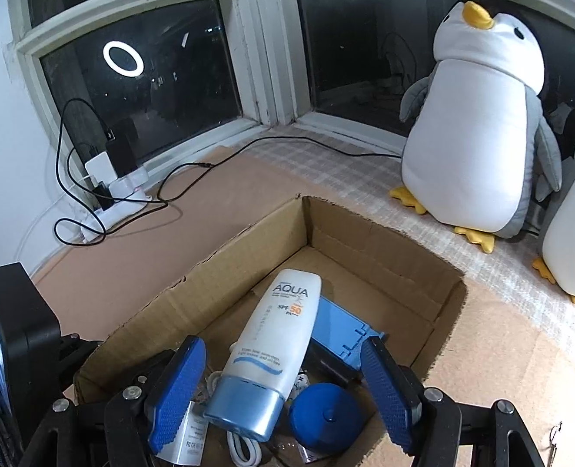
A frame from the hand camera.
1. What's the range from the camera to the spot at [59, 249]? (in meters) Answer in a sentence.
The range from the camera to the spot at [59, 249] is 0.337 meters.
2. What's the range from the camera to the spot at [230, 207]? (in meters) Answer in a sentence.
The range from the camera to the spot at [230, 207] is 0.355 meters.
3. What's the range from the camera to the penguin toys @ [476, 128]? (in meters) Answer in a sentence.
The range from the camera to the penguin toys @ [476, 128] is 0.203 meters.
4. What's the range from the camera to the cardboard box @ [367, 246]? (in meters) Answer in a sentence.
The range from the camera to the cardboard box @ [367, 246] is 0.221 meters.
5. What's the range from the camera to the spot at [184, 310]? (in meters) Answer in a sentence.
The range from the camera to the spot at [184, 310] is 0.199 meters.
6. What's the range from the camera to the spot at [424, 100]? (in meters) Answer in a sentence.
The range from the camera to the spot at [424, 100] is 0.266 meters.
